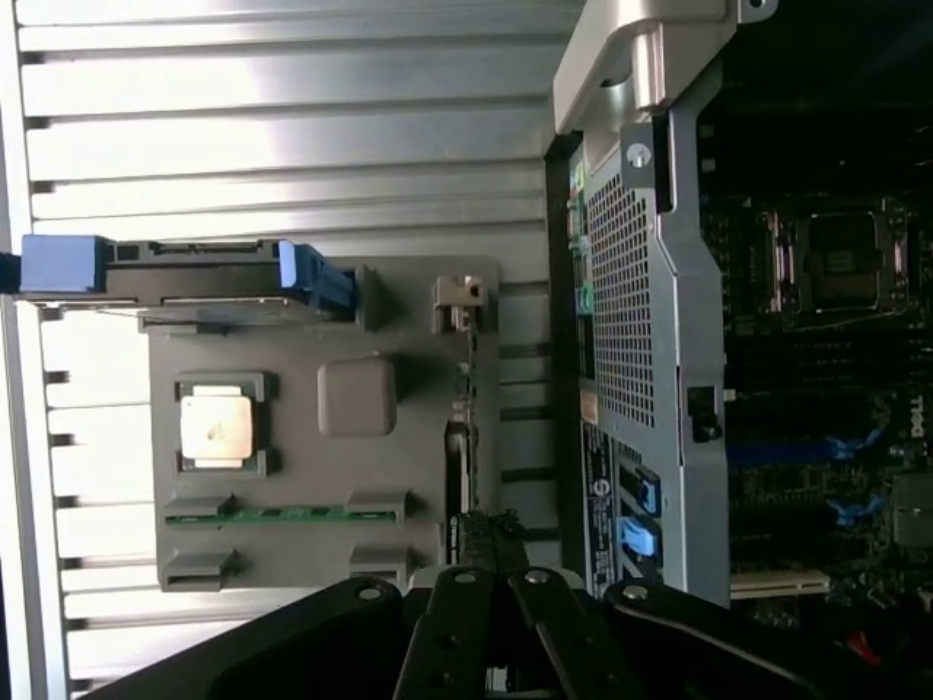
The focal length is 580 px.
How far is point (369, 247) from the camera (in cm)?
36.5
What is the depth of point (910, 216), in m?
0.353
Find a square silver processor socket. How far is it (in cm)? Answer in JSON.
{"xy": [215, 411], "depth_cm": 34.3}
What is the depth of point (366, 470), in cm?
36.4
